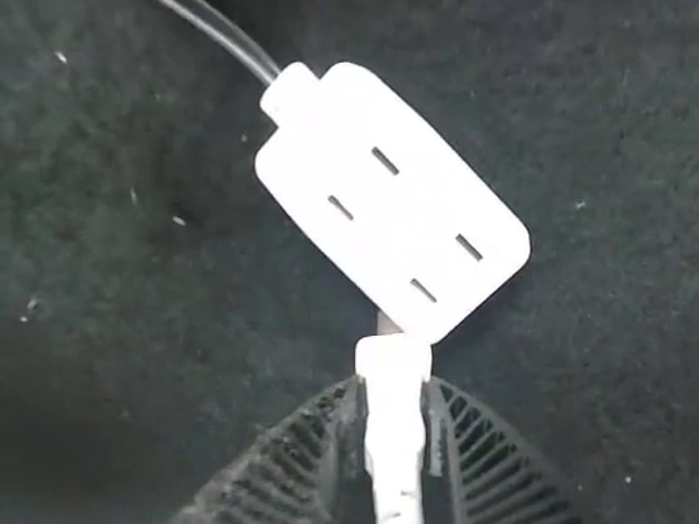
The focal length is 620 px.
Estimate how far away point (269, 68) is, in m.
0.121
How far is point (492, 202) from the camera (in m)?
0.113
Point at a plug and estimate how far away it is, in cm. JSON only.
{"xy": [352, 164], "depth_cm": 11.2}
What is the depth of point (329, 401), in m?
0.120
